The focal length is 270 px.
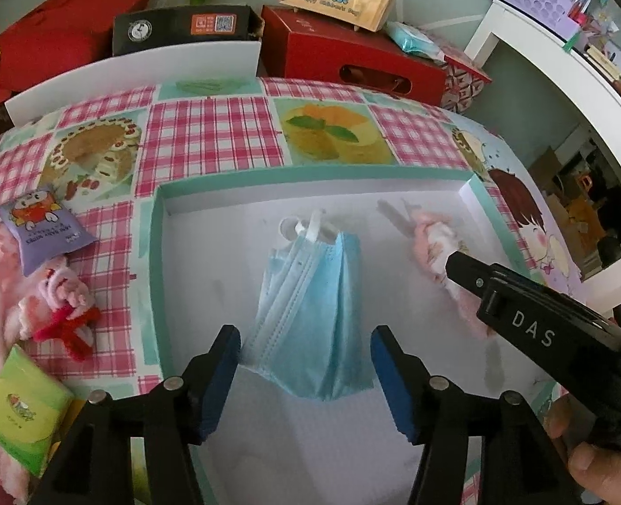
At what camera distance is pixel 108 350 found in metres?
0.119

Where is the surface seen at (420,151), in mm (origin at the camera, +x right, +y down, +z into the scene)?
(127, -117, 280)

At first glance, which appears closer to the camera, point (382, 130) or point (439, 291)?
point (439, 291)

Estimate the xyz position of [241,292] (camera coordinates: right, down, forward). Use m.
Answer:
(-0.041, 0.024, 0.156)

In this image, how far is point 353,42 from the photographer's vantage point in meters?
0.332

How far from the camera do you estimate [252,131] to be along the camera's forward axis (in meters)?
0.225

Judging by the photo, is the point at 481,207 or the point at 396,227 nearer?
the point at 396,227

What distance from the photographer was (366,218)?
0.206m

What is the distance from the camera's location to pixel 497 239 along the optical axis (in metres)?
0.227

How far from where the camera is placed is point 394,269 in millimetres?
191

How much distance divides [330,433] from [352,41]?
1.602ft

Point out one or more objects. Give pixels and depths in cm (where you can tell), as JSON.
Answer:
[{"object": "purple snack packet", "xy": [44, 232]}, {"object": "green tissue pack", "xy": [22, 418]}, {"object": "black box", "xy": [185, 28]}, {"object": "blue face mask", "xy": [309, 311], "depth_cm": 13.0}]

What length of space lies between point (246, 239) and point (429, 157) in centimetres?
23.3

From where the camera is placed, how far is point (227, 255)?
0.164 m

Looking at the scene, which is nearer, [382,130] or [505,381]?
[505,381]

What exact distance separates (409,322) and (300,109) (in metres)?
0.226

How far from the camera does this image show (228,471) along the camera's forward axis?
10.5cm

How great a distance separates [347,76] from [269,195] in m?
0.320
